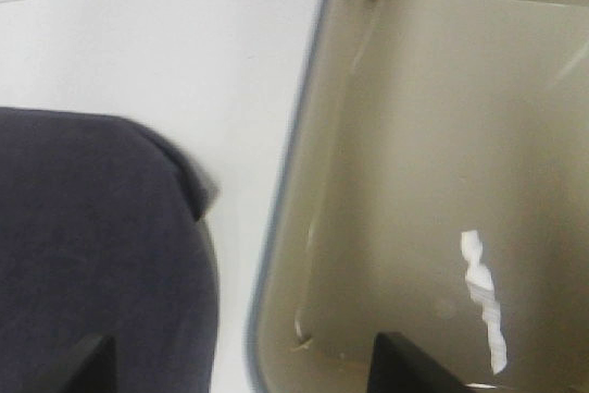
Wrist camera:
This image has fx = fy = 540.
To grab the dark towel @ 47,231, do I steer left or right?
Left, that's it.
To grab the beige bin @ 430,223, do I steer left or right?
Right, that's it.
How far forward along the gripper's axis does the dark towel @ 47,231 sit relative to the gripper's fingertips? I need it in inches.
Close to 13.7 in.
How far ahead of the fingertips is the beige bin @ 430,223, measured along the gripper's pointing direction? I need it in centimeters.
29.8 cm from the fingertips.
